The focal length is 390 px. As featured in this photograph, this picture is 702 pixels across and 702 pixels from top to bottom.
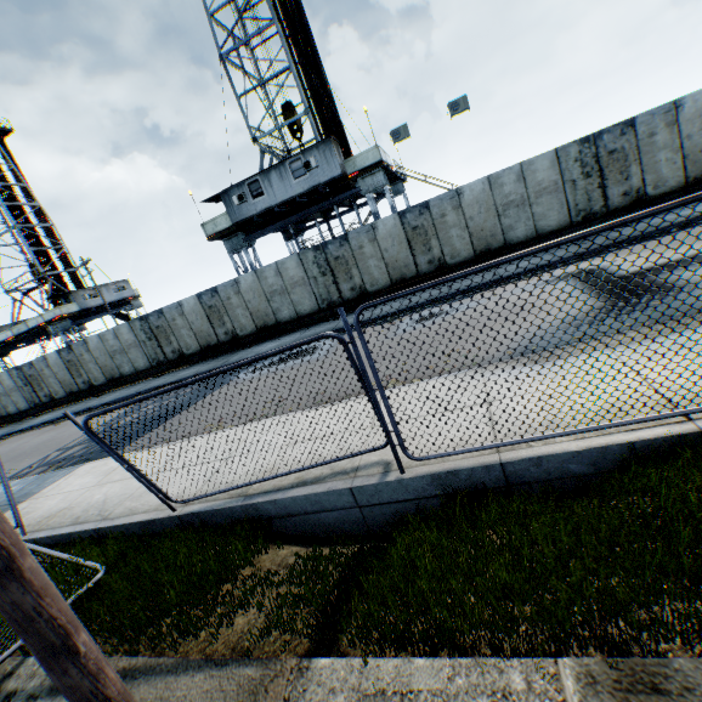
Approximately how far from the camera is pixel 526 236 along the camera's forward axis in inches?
620

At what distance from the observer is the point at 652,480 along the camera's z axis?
11.1ft

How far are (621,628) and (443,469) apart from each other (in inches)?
89.5

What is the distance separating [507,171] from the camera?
15181 millimetres

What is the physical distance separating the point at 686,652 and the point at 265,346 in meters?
16.9

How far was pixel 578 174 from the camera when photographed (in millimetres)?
14693

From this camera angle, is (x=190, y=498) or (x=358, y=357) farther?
(x=190, y=498)

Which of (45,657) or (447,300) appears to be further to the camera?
(447,300)

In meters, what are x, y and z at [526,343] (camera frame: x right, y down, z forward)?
(3.53, -0.16, 7.90)

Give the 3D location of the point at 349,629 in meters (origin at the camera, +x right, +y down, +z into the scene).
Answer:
(-0.02, 2.39, 3.29)

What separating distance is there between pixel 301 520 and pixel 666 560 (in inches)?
158

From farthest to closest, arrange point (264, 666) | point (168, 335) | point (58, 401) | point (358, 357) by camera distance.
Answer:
point (58, 401), point (168, 335), point (358, 357), point (264, 666)

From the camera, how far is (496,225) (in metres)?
15.9

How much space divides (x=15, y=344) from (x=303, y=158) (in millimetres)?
37491

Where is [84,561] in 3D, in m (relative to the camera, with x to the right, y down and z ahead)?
(-3.87, 3.06, 5.53)

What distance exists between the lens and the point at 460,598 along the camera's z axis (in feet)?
9.56

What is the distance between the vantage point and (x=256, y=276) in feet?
62.2

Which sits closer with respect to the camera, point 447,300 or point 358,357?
point 358,357

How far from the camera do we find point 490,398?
5.86 meters

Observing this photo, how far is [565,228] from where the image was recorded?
15.4 metres

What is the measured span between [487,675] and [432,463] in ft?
8.08

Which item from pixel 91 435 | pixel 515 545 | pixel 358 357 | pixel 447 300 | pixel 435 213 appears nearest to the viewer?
pixel 515 545

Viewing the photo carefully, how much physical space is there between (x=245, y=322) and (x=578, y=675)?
755 inches
